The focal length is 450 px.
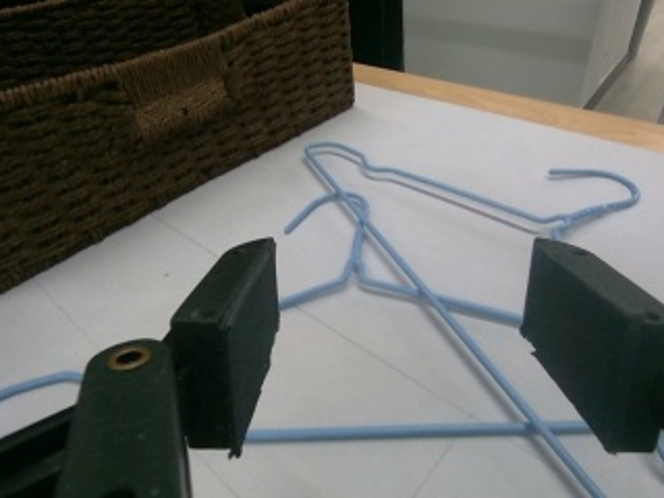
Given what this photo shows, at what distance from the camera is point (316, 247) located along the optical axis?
1.030 feet

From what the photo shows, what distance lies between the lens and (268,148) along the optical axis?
42.4 cm

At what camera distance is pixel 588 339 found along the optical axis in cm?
7.6

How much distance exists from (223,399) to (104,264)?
0.959ft

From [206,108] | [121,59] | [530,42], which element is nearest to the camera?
[206,108]

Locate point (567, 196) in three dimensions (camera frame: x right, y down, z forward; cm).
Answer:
(17.6, -3.9, 32.4)

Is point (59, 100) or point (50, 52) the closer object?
point (59, 100)

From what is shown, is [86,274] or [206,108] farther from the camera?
[206,108]

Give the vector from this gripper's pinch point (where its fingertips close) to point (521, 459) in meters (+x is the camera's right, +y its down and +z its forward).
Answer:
(0.065, 0.084, 0.077)

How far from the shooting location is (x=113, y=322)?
0.283 m

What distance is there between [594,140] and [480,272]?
202 millimetres

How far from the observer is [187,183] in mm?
383

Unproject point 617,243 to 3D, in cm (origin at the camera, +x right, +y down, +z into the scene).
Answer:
(18.5, -0.3, 27.9)

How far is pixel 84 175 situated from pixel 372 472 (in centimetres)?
27.5

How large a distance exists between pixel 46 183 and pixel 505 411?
0.313m

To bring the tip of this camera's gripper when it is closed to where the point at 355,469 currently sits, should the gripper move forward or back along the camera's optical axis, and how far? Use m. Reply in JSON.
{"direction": "forward", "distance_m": 0.084}

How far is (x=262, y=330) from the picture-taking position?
0.086m

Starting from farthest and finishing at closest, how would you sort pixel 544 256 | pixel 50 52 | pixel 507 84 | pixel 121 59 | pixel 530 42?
pixel 507 84
pixel 530 42
pixel 121 59
pixel 50 52
pixel 544 256

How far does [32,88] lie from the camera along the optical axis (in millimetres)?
277

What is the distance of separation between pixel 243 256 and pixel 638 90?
2320mm

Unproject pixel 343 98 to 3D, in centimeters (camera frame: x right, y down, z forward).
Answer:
(1.3, -15.6, 46.6)

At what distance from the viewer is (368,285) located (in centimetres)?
27.8

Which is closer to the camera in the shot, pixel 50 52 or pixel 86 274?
pixel 86 274

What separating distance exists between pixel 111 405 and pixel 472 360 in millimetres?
202

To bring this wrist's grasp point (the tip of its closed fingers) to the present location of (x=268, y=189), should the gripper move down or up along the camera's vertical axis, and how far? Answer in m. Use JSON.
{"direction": "up", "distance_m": 0.055}

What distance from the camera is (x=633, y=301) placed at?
0.226ft

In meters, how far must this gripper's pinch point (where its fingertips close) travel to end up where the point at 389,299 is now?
0.160
